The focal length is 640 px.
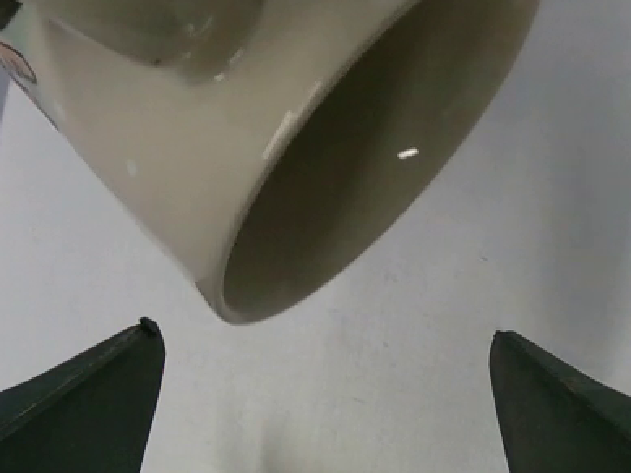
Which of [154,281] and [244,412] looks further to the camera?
[154,281]

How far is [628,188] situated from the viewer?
0.966ft

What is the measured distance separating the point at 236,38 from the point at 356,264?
0.858 feet

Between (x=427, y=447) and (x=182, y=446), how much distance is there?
0.563 feet

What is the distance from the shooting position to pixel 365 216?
20.0 centimetres

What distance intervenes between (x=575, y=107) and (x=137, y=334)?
25.8cm

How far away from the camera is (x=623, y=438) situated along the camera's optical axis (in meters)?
0.080

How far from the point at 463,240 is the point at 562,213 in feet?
0.170

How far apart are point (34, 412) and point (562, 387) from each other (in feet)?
0.268

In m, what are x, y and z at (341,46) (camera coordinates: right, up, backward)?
(0.004, 0.031, -0.105)

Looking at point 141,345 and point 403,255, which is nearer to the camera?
point 141,345

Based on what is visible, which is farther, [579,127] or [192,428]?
[192,428]

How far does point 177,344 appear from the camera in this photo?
430 millimetres

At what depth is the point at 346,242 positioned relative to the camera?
0.197 m

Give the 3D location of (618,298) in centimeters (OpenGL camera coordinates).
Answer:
(14.1, -2.9, -28.7)

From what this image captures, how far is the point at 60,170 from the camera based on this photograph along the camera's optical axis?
0.532 m

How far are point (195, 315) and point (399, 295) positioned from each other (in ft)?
0.490

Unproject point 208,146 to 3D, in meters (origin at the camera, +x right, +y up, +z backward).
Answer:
(-0.019, 0.016, -0.117)

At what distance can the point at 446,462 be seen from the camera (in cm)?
31.7

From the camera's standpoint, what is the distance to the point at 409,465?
32.7 centimetres

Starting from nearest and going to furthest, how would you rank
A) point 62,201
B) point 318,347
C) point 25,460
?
1. point 25,460
2. point 318,347
3. point 62,201

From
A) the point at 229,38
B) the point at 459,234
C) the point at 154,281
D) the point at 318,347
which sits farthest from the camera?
the point at 154,281

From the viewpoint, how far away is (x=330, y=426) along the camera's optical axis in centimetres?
35.7
